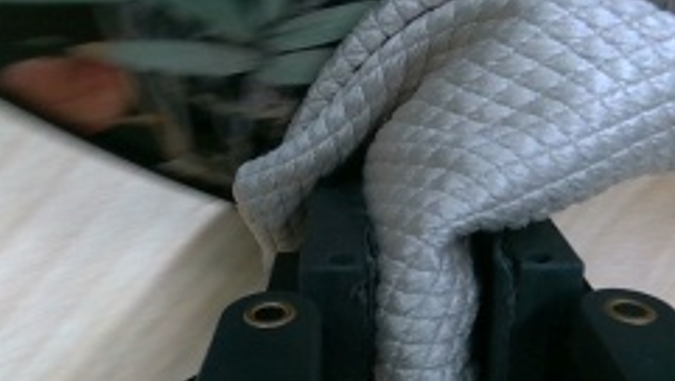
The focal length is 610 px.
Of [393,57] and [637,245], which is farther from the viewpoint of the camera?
[637,245]

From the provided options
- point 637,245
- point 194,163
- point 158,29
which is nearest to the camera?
point 158,29

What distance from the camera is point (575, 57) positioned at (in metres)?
0.07

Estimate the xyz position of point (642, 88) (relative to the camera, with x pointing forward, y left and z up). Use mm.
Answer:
(73, -38, 13)

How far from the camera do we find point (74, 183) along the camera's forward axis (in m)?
0.12

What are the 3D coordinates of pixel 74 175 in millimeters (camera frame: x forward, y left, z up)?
(122, 51, 3)

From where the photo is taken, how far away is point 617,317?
70 mm

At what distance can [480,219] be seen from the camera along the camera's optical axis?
8.2cm

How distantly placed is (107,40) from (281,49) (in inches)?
0.91

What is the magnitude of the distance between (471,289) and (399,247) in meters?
0.01

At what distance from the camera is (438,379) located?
0.267 feet

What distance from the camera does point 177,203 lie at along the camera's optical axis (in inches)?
4.76

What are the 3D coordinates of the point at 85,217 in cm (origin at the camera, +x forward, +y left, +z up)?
(11.9, 4.8, -0.5)

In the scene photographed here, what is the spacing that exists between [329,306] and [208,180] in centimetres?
2.9

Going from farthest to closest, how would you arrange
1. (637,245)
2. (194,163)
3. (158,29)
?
(637,245) → (194,163) → (158,29)

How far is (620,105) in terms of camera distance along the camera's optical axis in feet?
0.24

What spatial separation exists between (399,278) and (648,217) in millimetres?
71

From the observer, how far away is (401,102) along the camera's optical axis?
90 millimetres

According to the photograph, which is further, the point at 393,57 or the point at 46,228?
the point at 46,228

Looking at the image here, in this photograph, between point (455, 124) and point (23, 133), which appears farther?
point (23, 133)

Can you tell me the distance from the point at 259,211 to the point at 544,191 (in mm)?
46

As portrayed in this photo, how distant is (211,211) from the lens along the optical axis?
0.12 metres

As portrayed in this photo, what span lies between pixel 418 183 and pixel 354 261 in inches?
0.56
